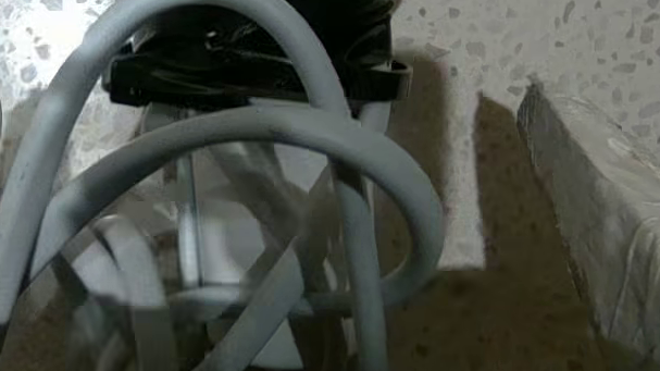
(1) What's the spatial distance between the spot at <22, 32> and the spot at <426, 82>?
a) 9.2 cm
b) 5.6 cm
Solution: a) 9.2 cm
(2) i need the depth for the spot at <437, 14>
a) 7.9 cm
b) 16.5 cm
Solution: b) 16.5 cm
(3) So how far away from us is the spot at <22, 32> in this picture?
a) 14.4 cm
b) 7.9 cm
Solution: a) 14.4 cm
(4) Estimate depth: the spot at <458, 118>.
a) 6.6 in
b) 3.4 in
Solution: a) 6.6 in
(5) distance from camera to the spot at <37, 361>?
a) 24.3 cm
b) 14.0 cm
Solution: b) 14.0 cm
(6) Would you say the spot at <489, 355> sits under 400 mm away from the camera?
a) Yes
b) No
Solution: a) Yes
